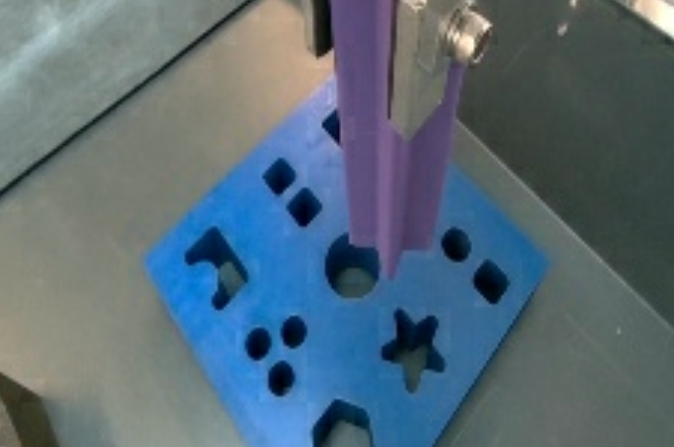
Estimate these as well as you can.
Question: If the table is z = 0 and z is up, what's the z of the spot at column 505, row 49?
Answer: 8.7 cm

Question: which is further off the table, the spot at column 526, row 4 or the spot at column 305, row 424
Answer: The spot at column 526, row 4

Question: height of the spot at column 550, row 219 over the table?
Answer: 0.0 cm

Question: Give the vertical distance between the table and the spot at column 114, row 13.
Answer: 4.7 cm

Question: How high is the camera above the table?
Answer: 37.9 cm

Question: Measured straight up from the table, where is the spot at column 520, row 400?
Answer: 0.0 cm

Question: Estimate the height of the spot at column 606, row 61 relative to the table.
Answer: 12.8 cm

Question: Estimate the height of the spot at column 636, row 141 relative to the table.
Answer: 9.6 cm

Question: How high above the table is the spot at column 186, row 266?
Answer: 5.0 cm

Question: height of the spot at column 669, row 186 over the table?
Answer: 8.6 cm

